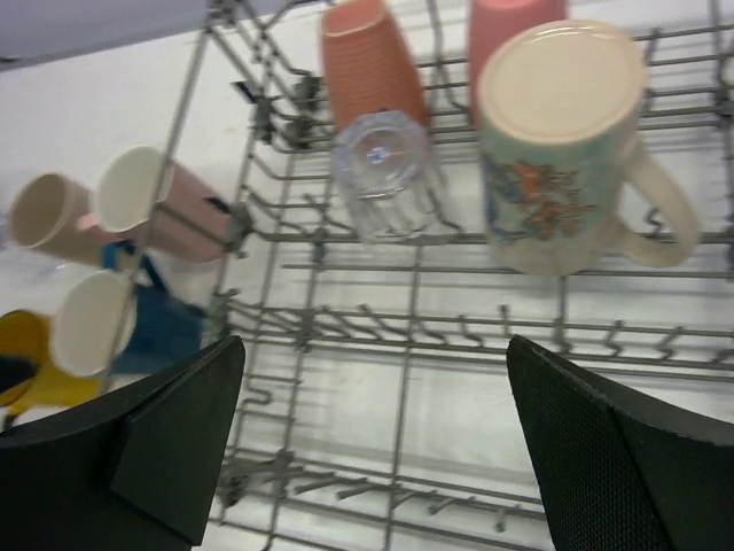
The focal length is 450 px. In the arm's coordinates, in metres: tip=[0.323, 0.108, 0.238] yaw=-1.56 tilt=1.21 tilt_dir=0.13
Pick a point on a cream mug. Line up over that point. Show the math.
Cream mug: pixel (562, 91)
Where the gripper would land: (463, 391)
Offset right in the picture ≈ 0.076 m
Offset up in the picture ≈ 0.118 m
Picture right, in the arm's axes = (cos(yaw), sin(yaw)) = (cos(-1.56), sin(-1.56)) = (0.011, -1.000)
Picture up, in the arm's axes = (-sin(yaw), cos(yaw)) = (1.000, 0.011)
Move = offset right · picture right + offset up · picture up = 0.076 · (0.011, -1.000) + 0.118 · (1.000, 0.011) = (0.119, -0.075) m
New position = tip + move = (0.323, 0.108) + (0.119, -0.075) = (0.442, 0.033) m
Length of the move = √(0.119² + (-0.075)²) = 0.141 m
Lined up to begin with (within 0.02 m)? 0.141 ≥ 0.02, so no
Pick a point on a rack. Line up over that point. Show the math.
Rack: pixel (276, 479)
Where the gripper would land: (463, 391)
Offset right in the picture ≈ -0.160 m
Offset up in the picture ≈ -0.068 m
Picture right, in the arm's axes = (cos(yaw), sin(yaw)) = (cos(-1.56), sin(-1.56)) = (0.011, -1.000)
Picture up, in the arm's axes = (-sin(yaw), cos(yaw)) = (1.000, 0.011)
Move = offset right · picture right + offset up · picture up = -0.160 · (0.011, -1.000) + (-0.068) · (1.000, 0.011) = (-0.070, 0.159) m
New position = tip + move = (0.323, 0.108) + (-0.070, 0.159) = (0.253, 0.267) m
Length of the move = √((-0.070)² + 0.159²) = 0.174 m
Lined up to begin with (within 0.02 m)? 0.174 ≥ 0.02, so no
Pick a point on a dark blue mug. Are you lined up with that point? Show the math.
Dark blue mug: pixel (162, 327)
Where the gripper would land: (463, 391)
Offset right in the picture ≈ -0.227 m
Offset up in the picture ≈ 0.049 m
Picture right, in the arm's axes = (cos(yaw), sin(yaw)) = (cos(-1.56), sin(-1.56)) = (0.011, -1.000)
Picture up, in the arm's axes = (-sin(yaw), cos(yaw)) = (1.000, 0.011)
Move = offset right · picture right + offset up · picture up = -0.227 · (0.011, -1.000) + 0.049 · (1.000, 0.011) = (0.047, 0.228) m
New position = tip + move = (0.323, 0.108) + (0.047, 0.228) = (0.370, 0.336) m
Length of the move = √(0.047² + 0.228²) = 0.233 m
Lined up (within 0.02 m)? 0.233 ≥ 0.02, so no
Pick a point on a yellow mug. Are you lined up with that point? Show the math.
Yellow mug: pixel (24, 330)
Where the gripper would land: (463, 391)
Offset right in the picture ≈ -0.388 m
Offset up in the picture ≈ 0.059 m
Picture right, in the arm's axes = (cos(yaw), sin(yaw)) = (cos(-1.56), sin(-1.56)) = (0.011, -1.000)
Picture up, in the arm's axes = (-sin(yaw), cos(yaw)) = (1.000, 0.011)
Move = offset right · picture right + offset up · picture up = -0.388 · (0.011, -1.000) + 0.059 · (1.000, 0.011) = (0.055, 0.389) m
New position = tip + move = (0.323, 0.108) + (0.055, 0.389) = (0.378, 0.497) m
Length of the move = √(0.055² + 0.389²) = 0.393 m
Lined up (within 0.02 m)? 0.393 ≥ 0.02, so no
